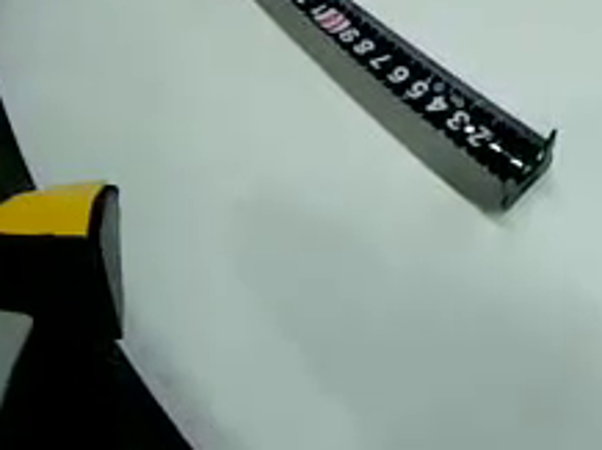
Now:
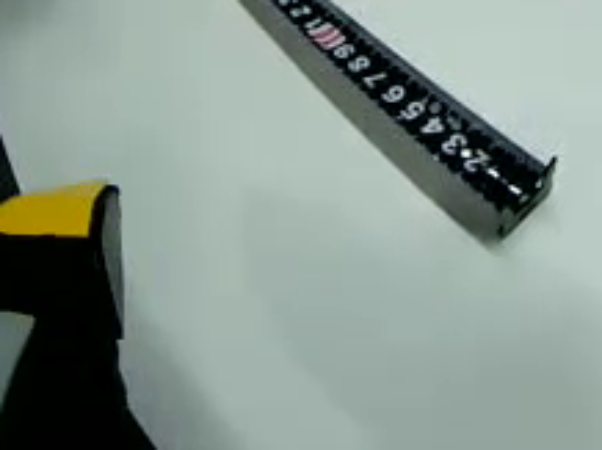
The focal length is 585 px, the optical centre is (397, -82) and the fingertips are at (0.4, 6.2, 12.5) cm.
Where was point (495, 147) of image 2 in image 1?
[497, 123]
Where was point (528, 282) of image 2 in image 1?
[529, 257]
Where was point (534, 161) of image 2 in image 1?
[534, 135]
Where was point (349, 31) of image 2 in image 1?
[353, 16]
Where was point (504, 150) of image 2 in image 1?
[505, 125]
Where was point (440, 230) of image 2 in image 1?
[443, 204]
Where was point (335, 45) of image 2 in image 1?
[340, 29]
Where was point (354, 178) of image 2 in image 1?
[355, 160]
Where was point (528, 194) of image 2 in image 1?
[530, 166]
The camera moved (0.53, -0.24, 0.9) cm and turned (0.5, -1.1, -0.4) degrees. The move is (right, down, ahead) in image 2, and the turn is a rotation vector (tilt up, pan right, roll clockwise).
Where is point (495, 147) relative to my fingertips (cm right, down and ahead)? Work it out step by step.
In image 1: (497, 123)
Lens distortion: too large to triangulate
Estimated depth ~ 17.3 cm
Right of the camera ~ 3.1 cm
Down from the camera ~ 7.3 cm
From the fingertips = (right, down, depth) - fingertips = (3.1, 7.3, 17.3) - (0.4, 6.2, 12.5) = (2.7, 1.1, 4.8) cm
Would closing now pinch that exact spot? no
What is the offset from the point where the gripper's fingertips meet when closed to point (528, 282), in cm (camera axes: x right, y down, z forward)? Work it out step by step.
In image 1: (529, 257)
Lens distortion: too large to triangulate
Estimated depth ~ 14.8 cm
Right of the camera ~ 3.9 cm
Down from the camera ~ 11.0 cm
From the fingertips = (right, down, depth) - fingertips = (3.9, 11.0, 14.8) - (0.4, 6.2, 12.5) = (3.5, 4.8, 2.3) cm
Would closing now pinch that exact spot? no
